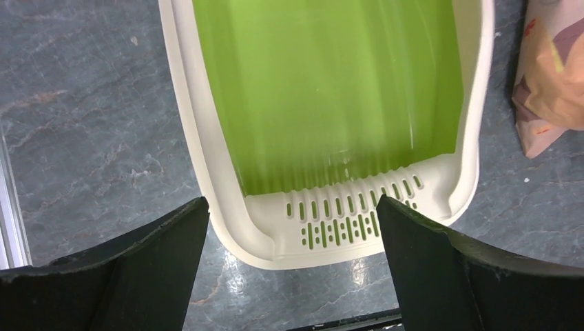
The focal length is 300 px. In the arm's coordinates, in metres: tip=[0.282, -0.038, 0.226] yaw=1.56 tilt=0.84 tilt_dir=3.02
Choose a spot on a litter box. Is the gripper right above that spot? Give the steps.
Litter box: pixel (331, 87)
Spot straight below the gripper: (273, 174)
Gap right in the image ≈ 0.072 m
Gap up in the image ≈ 0.105 m
Image right, in the arm's axes = (cos(yaw), sin(yaw)) = (cos(1.56), sin(1.56)) = (0.011, 1.000)
Image up, in the arm's axes = (-sin(yaw), cos(yaw)) = (-1.000, 0.011)
Move = gap right × image right + gap up × image up = 0.072 × (0.011, 1.000) + 0.105 × (-1.000, 0.011) = (-0.104, 0.073) m
Goal = tip + move = (0.282, -0.038) + (-0.104, 0.073) = (0.178, 0.035) m
Distance to move = √((-0.104)² + 0.073²) = 0.127 m
Lined up (within 0.02 m)? 0.127 ≥ 0.02, so no
